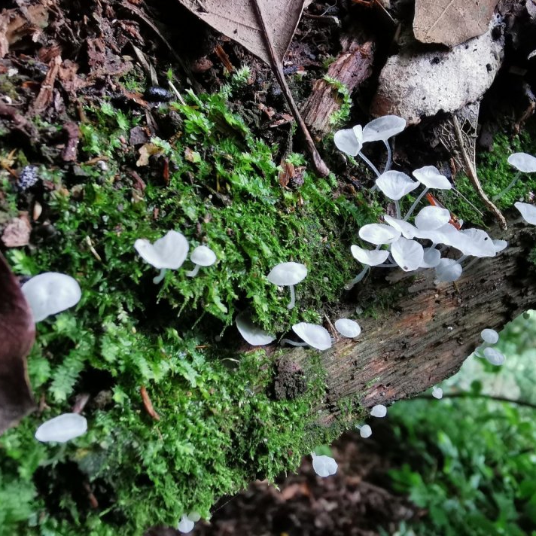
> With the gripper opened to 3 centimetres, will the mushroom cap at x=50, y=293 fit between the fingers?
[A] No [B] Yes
[B]
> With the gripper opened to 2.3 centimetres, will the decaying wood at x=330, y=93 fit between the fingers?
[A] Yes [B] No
[A]
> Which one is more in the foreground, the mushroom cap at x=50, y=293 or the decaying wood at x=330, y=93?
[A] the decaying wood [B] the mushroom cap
[B]
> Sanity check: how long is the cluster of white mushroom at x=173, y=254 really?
1.7 centimetres
